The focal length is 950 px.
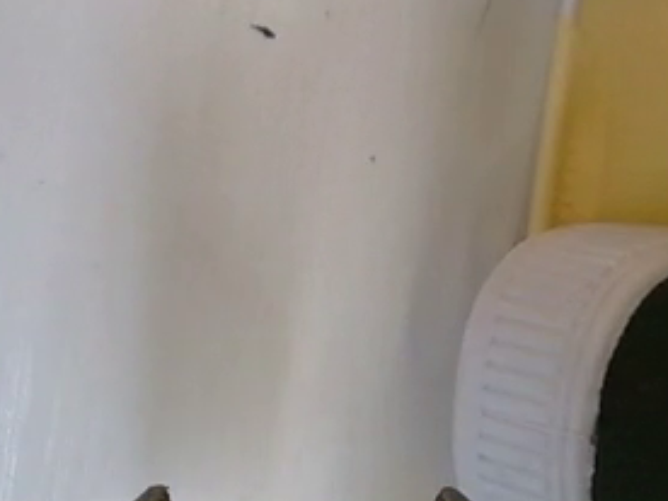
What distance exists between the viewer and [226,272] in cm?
19.9

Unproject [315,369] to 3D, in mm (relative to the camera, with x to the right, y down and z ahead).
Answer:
(-4, 26, 207)

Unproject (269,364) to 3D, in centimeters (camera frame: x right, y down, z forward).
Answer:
(-1.4, 2.5, 20.3)

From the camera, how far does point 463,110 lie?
21.7 centimetres

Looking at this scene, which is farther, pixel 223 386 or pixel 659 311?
pixel 223 386

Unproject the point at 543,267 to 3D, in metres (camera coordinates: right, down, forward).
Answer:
(0.044, 0.004, 0.203)

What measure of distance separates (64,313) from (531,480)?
3.89 inches

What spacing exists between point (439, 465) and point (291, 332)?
4.9 centimetres

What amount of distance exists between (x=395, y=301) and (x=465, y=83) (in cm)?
5.1

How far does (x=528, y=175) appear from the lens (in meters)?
0.224

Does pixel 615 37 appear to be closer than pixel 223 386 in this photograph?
No

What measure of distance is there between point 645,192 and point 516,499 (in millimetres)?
84

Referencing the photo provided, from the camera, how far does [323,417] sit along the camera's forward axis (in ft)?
0.681

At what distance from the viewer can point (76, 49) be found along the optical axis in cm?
18.7

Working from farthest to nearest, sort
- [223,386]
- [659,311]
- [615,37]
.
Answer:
1. [615,37]
2. [223,386]
3. [659,311]

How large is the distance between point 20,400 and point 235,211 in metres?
0.058

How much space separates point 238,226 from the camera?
0.199 m

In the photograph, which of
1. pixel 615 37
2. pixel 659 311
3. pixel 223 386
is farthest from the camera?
pixel 615 37

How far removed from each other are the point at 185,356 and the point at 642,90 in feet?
0.405

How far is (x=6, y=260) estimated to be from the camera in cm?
18.3

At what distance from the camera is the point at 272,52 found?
0.201m

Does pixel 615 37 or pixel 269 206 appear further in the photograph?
pixel 615 37

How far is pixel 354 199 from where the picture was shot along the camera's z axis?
8.21 inches
